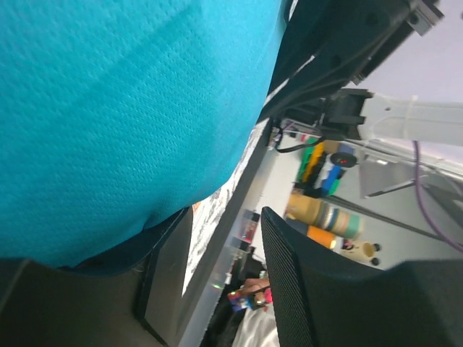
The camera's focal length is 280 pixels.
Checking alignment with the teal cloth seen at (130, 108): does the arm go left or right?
left
